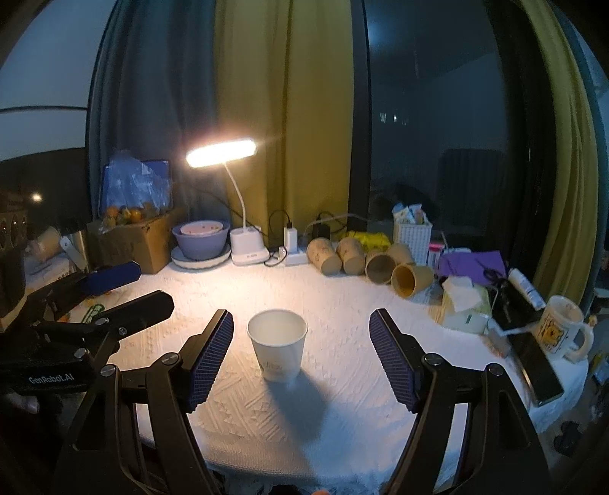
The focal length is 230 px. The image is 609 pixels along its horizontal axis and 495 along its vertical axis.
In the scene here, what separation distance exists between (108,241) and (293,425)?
60.0cm

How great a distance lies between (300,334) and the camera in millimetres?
274

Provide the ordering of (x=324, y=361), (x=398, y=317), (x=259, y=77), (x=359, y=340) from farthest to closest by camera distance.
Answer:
(x=259, y=77)
(x=398, y=317)
(x=359, y=340)
(x=324, y=361)

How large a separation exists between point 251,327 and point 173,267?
0.40 m

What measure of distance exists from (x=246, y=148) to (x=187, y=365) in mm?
461

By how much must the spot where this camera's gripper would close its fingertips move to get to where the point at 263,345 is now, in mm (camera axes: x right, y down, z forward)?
(-41, 64, 103)

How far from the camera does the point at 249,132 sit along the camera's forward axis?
0.52 meters

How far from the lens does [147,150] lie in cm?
57.4

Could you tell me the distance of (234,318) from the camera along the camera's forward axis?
0.39 meters

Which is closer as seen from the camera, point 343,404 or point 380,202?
point 343,404

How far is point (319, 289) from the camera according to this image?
49.3cm

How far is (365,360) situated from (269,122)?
0.56 m

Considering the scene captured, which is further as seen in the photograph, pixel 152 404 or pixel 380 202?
pixel 380 202

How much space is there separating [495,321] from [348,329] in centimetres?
27.9

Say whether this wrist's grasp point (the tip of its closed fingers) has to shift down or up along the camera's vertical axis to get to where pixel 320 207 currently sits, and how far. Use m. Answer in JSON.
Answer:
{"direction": "up", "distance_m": 0.152}

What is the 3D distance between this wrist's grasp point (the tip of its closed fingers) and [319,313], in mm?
298

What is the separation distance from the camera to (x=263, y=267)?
0.59 metres

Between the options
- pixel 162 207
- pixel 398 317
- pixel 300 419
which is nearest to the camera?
pixel 300 419

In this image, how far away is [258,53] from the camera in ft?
1.42

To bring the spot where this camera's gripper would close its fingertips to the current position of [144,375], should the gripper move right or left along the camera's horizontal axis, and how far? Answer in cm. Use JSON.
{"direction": "left", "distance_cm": 5.8}

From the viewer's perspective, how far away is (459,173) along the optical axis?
680 millimetres

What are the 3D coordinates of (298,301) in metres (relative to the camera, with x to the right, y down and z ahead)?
(-0.006, 0.101, 0.452)

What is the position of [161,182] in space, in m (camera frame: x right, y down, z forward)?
(-0.405, -0.195, 0.574)

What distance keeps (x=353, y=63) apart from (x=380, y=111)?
0.624ft

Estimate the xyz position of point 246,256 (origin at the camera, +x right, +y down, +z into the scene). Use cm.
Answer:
(-15.0, 1.7, 62.3)

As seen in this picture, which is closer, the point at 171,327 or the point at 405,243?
the point at 171,327

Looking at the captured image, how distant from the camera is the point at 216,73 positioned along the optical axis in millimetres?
451
